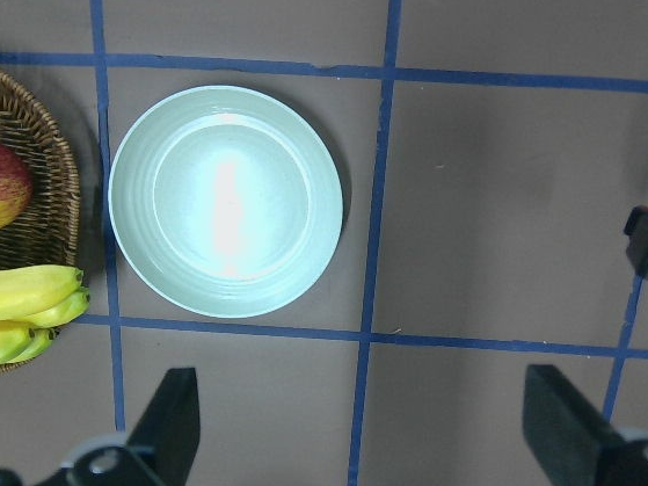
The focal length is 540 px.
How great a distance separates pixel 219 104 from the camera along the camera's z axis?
441 millimetres

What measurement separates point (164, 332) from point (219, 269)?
9.0 centimetres

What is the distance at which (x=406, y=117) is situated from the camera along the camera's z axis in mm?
454

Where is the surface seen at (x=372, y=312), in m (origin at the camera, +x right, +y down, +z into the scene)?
(0.045, 0.065, 0.505)

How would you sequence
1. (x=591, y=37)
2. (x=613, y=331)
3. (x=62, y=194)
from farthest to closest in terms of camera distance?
(x=613, y=331) > (x=62, y=194) > (x=591, y=37)

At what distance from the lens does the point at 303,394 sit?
0.532m

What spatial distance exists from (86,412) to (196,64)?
36.1 cm

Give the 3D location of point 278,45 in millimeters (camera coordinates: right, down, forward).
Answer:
(-37, -160, 441)

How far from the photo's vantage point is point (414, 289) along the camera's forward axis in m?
0.497

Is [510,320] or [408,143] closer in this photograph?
[408,143]

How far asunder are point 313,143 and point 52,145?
21.3 centimetres

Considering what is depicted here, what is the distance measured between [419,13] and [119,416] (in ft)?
1.542

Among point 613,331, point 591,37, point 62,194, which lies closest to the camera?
point 591,37

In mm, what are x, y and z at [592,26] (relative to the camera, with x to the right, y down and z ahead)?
(212, -171, 429)

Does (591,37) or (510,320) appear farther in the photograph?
(510,320)

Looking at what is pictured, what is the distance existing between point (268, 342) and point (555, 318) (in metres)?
0.268

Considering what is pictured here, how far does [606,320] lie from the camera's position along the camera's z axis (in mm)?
500

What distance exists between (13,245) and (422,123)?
379 mm

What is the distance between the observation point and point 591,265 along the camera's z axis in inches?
19.09

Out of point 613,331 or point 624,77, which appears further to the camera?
point 613,331

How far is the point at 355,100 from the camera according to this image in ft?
1.481

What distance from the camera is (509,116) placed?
0.451 metres

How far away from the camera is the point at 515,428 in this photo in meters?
0.535
